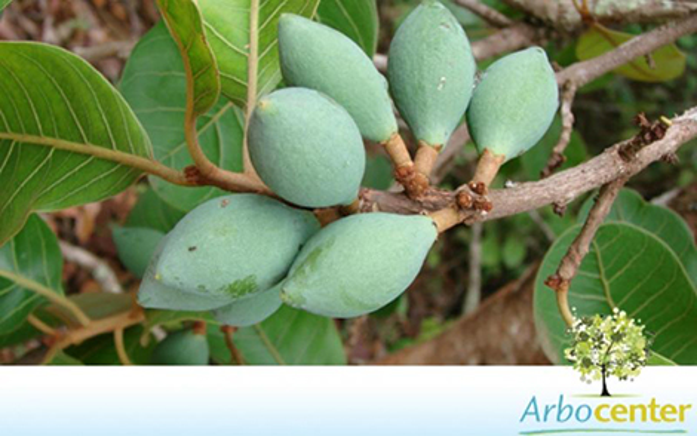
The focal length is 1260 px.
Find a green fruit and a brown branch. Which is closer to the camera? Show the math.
Green fruit: pixel (224, 252), depth ~ 24.7 cm
Brown branch: pixel (582, 246), depth ~ 28.6 cm
Depths: 24.7 < 28.6
Answer: green fruit
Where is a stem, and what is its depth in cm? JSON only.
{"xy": [405, 166], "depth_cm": 26.0}
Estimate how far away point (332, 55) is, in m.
0.258
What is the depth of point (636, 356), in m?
0.292
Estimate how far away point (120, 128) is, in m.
0.279
